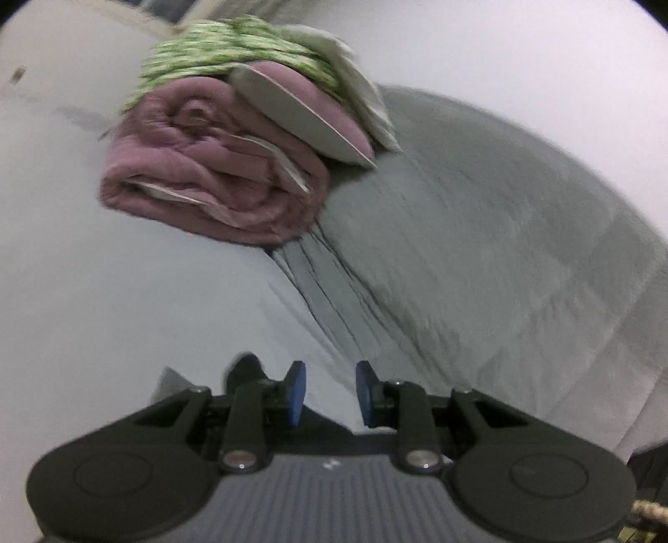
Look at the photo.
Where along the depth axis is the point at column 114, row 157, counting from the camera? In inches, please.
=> 18.7 in
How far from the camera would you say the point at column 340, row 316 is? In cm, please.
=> 62.0 cm
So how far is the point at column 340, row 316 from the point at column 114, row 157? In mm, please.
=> 573 mm
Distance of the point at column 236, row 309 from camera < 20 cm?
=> nope
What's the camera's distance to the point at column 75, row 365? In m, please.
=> 0.219 m
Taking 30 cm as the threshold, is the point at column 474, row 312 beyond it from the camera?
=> yep
